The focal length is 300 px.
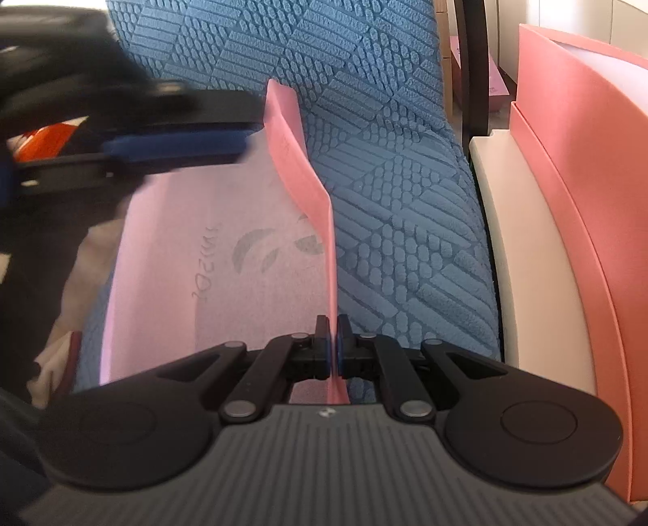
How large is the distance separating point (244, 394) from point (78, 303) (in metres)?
0.346

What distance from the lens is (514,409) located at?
4.9 centimetres

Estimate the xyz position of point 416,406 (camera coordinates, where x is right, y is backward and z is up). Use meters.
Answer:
(0.019, -0.056, -0.032)

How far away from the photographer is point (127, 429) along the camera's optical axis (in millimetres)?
43

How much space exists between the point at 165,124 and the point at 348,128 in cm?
28.2

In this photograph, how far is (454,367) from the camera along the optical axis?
0.073 meters

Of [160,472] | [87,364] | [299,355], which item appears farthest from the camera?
[87,364]

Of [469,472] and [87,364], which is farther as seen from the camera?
[87,364]

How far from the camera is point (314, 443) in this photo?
0.153 ft

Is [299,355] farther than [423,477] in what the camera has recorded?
Yes

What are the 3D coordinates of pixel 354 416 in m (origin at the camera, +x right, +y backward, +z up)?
(0.006, -0.054, -0.032)

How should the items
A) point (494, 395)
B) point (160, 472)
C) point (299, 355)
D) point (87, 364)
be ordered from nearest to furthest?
1. point (160, 472)
2. point (494, 395)
3. point (299, 355)
4. point (87, 364)

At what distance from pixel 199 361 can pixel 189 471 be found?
4.4 centimetres

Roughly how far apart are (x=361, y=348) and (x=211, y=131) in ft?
0.298

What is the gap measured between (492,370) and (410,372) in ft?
0.078

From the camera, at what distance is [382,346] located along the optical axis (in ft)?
0.300

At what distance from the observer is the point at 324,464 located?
1.64 inches

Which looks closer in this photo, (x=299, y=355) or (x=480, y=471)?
(x=480, y=471)

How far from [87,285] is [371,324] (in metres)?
0.332

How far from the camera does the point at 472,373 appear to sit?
0.073m

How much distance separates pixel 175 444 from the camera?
0.138 feet

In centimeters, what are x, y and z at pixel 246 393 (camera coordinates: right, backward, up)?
(-1.8, -6.2, -3.1)

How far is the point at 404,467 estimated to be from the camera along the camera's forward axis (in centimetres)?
4.0
